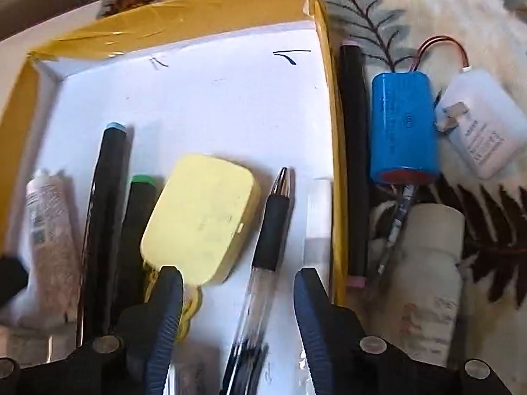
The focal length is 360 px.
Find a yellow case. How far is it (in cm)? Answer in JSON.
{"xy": [203, 218], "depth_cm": 16.9}
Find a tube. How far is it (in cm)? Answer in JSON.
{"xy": [49, 244], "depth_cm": 20.5}
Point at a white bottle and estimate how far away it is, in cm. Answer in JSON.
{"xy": [430, 273], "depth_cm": 13.2}
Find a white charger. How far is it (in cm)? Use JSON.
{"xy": [485, 134], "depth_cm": 14.5}
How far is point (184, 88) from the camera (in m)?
0.225
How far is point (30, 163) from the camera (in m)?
0.245
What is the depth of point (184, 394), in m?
0.139
